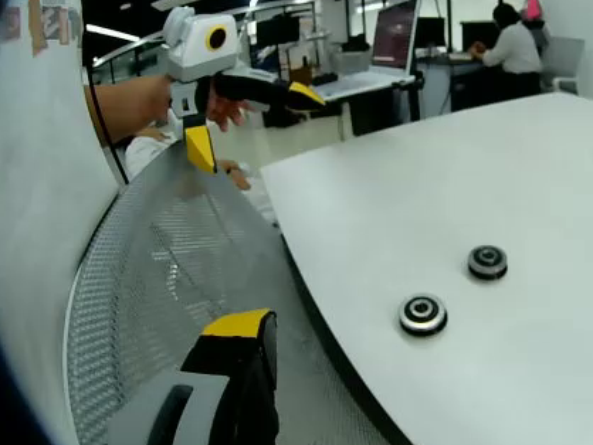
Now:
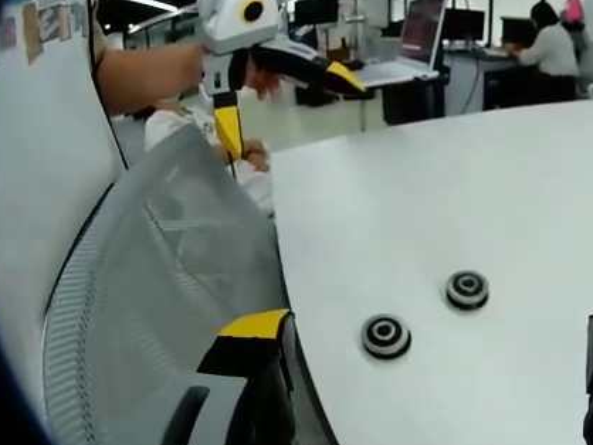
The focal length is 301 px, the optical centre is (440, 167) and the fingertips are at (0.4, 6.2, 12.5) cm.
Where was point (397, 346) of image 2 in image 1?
[436, 322]
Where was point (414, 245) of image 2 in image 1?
[426, 231]
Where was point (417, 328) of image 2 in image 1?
[449, 303]
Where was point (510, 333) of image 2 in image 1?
[534, 297]
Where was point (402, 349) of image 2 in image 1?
[440, 325]
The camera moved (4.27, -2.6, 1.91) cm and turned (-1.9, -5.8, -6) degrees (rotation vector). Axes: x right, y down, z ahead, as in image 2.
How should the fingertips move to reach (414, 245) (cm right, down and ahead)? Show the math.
Match in image 1: (426, 231)
Lens distortion: small
Without the rotation = (426, 231) rotated by (1.9, 5.8, 6) degrees = (450, 220)
Shift in x = 450 - 414 = 36 px
Pixels from centre = 450 - 440 = 10 px
Depth = (focal length * move right - pixels from centre * move ahead) / shift = (301 * 4.27 - 10 * 1.91) / 36 = (1285.27 - 19.1) / 36 = 1266.17 / 36 = 35.2 cm
Right of the camera ~ -3.1 cm
Down from the camera ~ 9.4 cm
From the fingertips = (right, down, depth) - fingertips = (-3.1, 9.4, 35.2) - (0.4, 6.2, 12.5) = (-3.5, 3.2, 22.7) cm
Between the fingers? no
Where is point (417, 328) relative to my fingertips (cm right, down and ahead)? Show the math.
Match in image 1: (449, 303)
Lens distortion: significant, but it mostly cancels in the depth
Without the rotation = (449, 303) rotated by (1.9, 5.8, 6) degrees = (466, 294)
Shift in x = 466 - 417 = 49 px
Pixels from centre = 466 - 440 = 26 px
Depth = (focal length * move right - pixels from centre * move ahead) / shift = (301 * 4.27 - 26 * 1.91) / 49 = (1285.27 - 49.66) / 49 = 1235.61 / 49 = 25.2 cm
Right of the camera ~ -2.2 cm
Down from the camera ~ 14.9 cm
From the fingertips = (right, down, depth) - fingertips = (-2.2, 14.9, 25.2) - (0.4, 6.2, 12.5) = (-2.6, 8.7, 12.7) cm
Between the fingers? no
